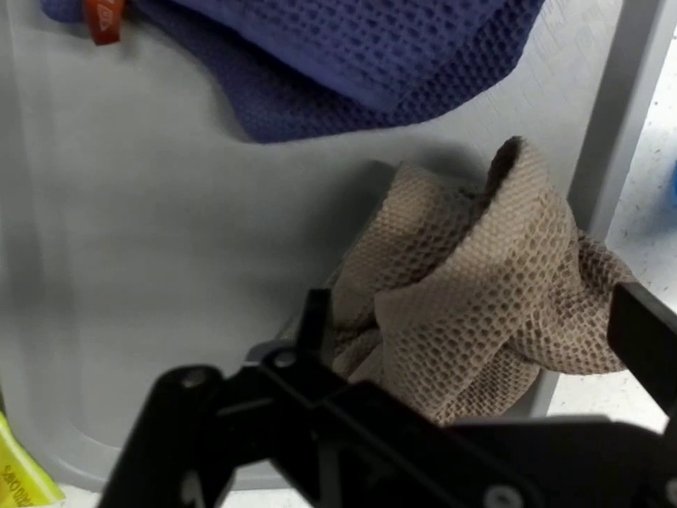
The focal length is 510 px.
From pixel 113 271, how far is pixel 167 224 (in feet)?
0.12

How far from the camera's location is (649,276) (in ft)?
1.00

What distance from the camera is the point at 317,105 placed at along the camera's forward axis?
219mm

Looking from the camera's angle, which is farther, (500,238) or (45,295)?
(45,295)

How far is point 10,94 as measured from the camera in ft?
0.74

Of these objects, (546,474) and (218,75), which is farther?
(218,75)

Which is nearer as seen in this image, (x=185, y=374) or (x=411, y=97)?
(x=185, y=374)

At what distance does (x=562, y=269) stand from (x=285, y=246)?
0.14 meters

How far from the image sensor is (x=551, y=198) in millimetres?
204

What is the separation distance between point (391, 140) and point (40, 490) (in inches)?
10.54

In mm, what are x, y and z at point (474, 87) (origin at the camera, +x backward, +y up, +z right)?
(-218, 72, 59)

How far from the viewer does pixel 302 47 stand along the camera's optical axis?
17.1 centimetres

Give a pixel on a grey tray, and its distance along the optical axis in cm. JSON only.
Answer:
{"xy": [131, 248], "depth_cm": 26.2}

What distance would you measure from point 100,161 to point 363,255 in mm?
128

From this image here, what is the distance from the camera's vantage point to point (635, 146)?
0.817 feet

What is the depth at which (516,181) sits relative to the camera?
19.1 centimetres

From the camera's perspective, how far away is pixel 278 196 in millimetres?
258

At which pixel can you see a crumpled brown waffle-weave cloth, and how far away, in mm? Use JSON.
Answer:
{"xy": [476, 289], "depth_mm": 197}

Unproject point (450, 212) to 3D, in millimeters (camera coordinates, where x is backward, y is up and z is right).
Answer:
(-216, 18, 48)
